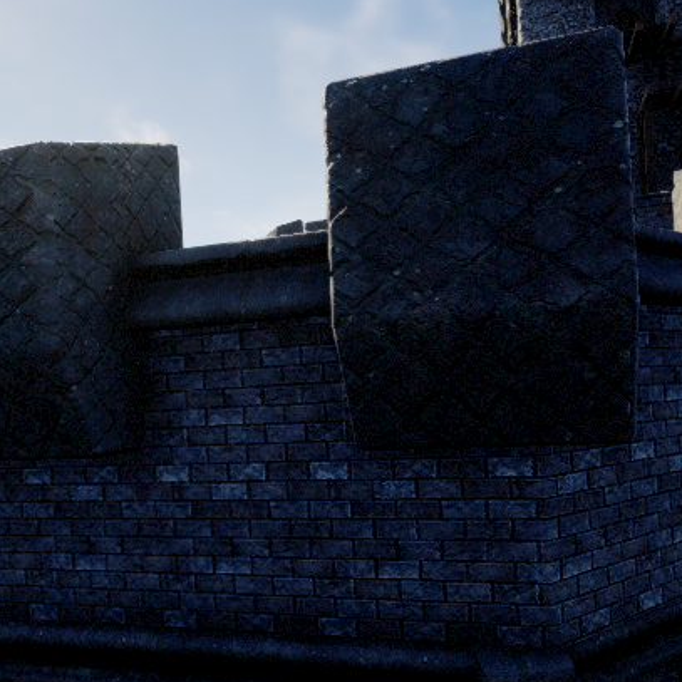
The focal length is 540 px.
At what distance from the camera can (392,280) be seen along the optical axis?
8.26 feet

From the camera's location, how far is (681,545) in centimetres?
331

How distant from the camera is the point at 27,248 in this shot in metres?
3.27

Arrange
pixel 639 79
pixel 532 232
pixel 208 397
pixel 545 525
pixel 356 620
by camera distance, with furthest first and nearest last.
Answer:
pixel 639 79, pixel 208 397, pixel 356 620, pixel 545 525, pixel 532 232

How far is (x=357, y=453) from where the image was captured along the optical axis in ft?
10.6

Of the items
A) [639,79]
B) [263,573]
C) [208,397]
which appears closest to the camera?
[263,573]

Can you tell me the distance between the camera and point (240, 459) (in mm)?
3490

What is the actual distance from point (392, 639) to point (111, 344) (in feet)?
8.27

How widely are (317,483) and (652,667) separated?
2.60 meters

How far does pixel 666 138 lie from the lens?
2450cm

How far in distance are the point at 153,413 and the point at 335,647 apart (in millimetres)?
1925

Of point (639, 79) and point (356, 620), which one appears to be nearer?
point (356, 620)

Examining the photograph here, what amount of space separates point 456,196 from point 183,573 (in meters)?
2.92

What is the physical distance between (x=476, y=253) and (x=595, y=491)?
1705mm

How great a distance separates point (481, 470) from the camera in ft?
9.76

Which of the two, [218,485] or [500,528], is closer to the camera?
[500,528]

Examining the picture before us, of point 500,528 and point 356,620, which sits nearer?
point 500,528

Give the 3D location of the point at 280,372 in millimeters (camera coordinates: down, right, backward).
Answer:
(216, -368, -3446)

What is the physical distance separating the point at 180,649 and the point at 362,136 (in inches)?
127

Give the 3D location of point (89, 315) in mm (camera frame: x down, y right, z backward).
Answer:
(-128, -1482, -3427)

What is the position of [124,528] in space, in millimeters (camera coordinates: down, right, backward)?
(1297, -1460, -3735)

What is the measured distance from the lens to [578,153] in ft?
7.49

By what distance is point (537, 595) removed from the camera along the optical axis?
281cm
